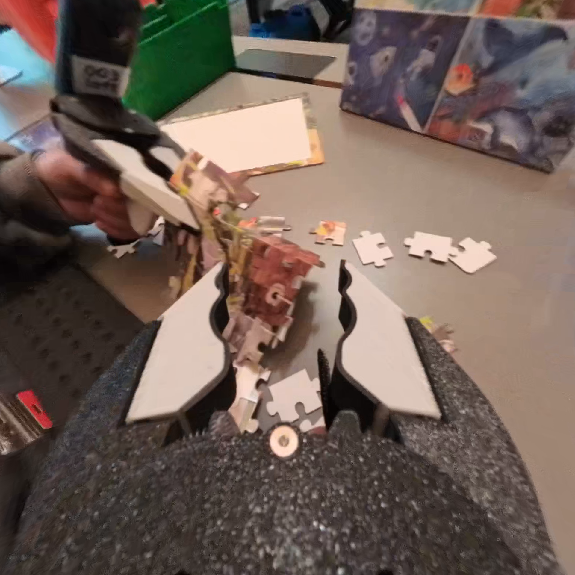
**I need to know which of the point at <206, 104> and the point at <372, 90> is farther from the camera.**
The point at <206, 104> is further away.

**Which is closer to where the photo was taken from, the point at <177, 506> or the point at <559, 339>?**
The point at <177, 506> is in front.

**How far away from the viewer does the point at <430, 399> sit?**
Close to 6.3 cm.

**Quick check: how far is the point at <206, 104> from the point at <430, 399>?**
Straight line: 60.4 cm.

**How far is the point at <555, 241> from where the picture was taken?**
Its depth is about 22.9 cm.

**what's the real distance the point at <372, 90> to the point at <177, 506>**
approx 47.3 cm

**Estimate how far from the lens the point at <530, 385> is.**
17.6 cm from the camera.

